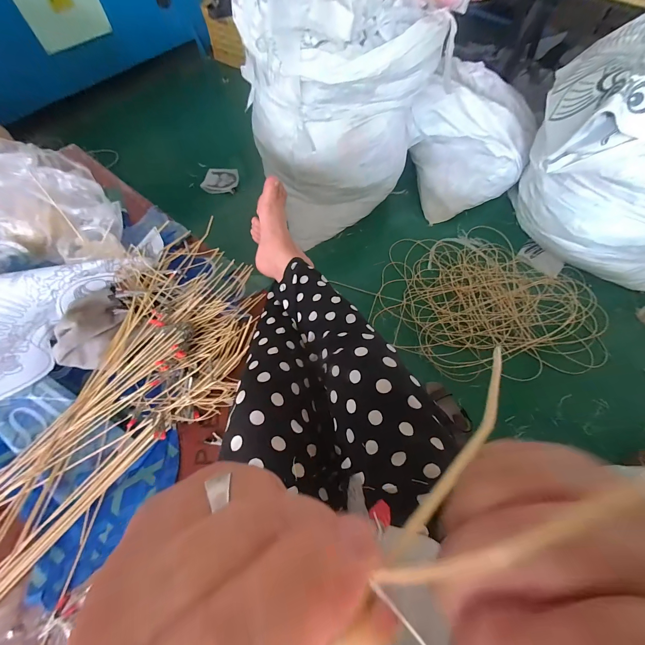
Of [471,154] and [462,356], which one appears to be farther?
[471,154]

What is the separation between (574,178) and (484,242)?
0.422m

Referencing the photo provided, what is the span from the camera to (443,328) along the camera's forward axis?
1350 millimetres

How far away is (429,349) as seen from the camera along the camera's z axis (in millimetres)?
1309

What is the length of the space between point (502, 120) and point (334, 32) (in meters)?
0.963

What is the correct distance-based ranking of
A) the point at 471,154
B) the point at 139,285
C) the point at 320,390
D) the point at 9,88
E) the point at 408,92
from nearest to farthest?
the point at 320,390 → the point at 139,285 → the point at 408,92 → the point at 471,154 → the point at 9,88

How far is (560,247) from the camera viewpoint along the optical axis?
56.13 inches

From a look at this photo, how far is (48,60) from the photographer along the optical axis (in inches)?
69.89

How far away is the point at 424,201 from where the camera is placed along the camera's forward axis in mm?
1701

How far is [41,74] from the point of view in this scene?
175.9 centimetres

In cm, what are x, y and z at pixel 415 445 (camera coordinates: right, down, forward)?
(11.4, 15.1, 35.5)

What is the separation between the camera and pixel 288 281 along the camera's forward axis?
56.0 centimetres

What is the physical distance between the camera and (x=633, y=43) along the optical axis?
1099 millimetres

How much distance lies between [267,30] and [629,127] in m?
1.239

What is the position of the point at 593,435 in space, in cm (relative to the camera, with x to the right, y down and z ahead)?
(103.1, 43.0, 109.8)

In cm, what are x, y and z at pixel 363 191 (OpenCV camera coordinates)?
(19.9, -63.4, 140.3)

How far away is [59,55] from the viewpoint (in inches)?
70.37

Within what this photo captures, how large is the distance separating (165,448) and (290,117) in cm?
116.3

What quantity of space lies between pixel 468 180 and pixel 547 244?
53.2 cm

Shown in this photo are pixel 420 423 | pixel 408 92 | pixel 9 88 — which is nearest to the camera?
pixel 420 423

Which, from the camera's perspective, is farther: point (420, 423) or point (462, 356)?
point (462, 356)

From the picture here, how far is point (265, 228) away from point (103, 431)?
471 mm

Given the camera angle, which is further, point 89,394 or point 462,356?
point 462,356
